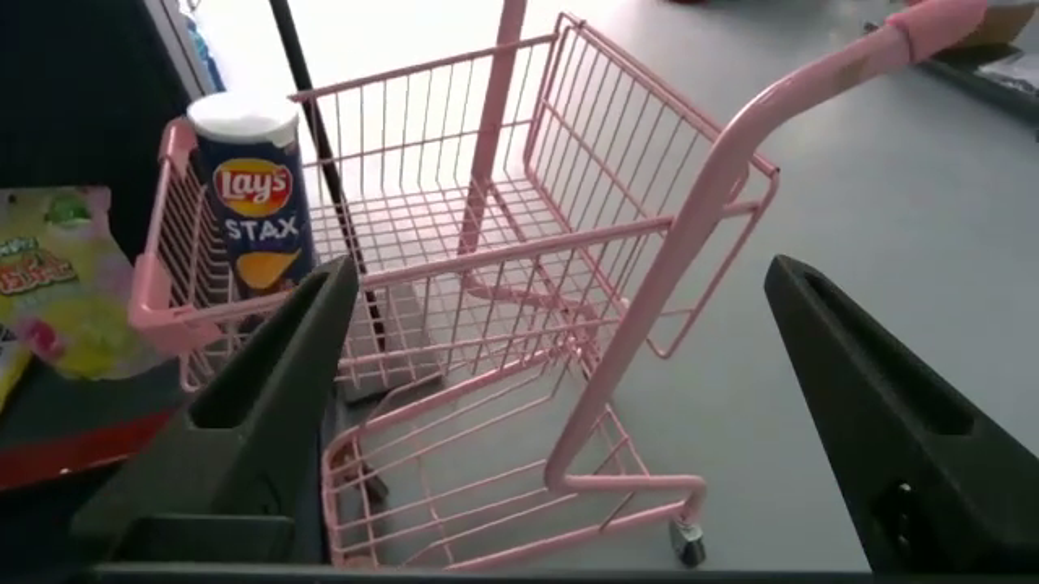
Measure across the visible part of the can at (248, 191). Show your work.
Real size ≈ 6.5 cm
Opposite edges: (212, 202), (303, 177)
Size in pixels = sqrt((303 - 212)^2 + (202 - 177)^2) = 94 px
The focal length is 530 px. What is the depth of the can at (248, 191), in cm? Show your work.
Depth = focal length * real size / size in pixels = 530 * 6.5 / 94 = 36.6 cm
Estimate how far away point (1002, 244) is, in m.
1.53
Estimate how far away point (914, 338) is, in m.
1.29
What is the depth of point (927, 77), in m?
2.22
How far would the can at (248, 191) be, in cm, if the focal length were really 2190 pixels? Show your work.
Depth = focal length * real size / size in pixels = 2190 * 6.5 / 94 = 151.4 cm
